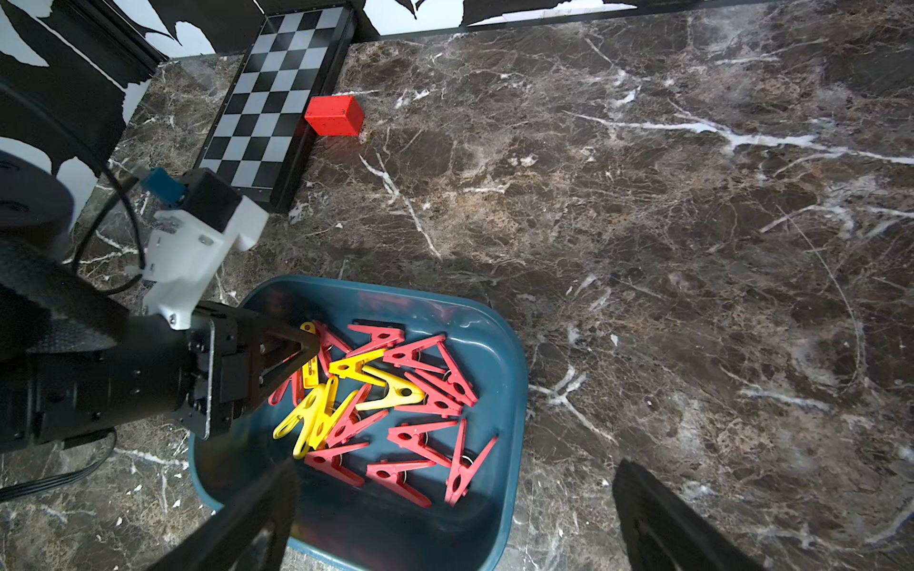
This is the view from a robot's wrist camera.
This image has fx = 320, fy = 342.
Q: between the clothespins and the checkered board which is further from camera
A: checkered board
Q: Guess the length of the red block. Report lengths in inches. Digits only.
A: 2.7
Q: distance from camera to the red block? Report lengths in inches. Digits only.
A: 14.3
